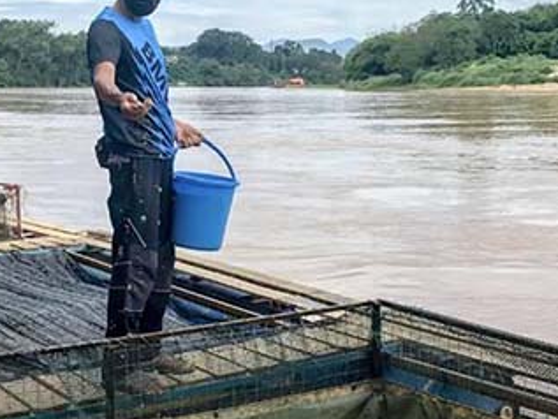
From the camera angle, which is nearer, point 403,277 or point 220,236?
point 220,236

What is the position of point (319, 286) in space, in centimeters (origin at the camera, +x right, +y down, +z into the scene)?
(33, 63, 960)

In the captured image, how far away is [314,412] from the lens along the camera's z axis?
191 inches

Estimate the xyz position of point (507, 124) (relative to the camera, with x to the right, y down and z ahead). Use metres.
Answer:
(7.06, -2.63, 36.14)

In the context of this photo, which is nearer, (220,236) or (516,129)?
(220,236)

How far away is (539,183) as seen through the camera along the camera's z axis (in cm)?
1780

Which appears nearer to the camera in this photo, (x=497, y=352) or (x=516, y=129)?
(x=497, y=352)

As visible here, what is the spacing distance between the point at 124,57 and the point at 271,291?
85.9 inches

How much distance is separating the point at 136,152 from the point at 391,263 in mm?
6509

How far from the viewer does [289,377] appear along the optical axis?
483 centimetres

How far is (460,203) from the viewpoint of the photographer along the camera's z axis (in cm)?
1547

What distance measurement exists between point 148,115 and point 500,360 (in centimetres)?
170

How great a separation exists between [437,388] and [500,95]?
64286mm

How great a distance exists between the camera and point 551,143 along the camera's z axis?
26751mm

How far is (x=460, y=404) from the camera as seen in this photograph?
469cm

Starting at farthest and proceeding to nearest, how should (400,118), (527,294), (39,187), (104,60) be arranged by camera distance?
(400,118), (39,187), (527,294), (104,60)

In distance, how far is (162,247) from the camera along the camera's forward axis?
4820 millimetres

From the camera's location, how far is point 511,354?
4624 mm

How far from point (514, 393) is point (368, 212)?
10.3 m

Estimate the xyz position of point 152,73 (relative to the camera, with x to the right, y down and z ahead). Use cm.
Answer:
(-49, -53, 458)

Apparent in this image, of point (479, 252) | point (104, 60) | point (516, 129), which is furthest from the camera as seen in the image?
point (516, 129)

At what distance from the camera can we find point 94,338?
5.54m

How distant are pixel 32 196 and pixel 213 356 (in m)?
12.8
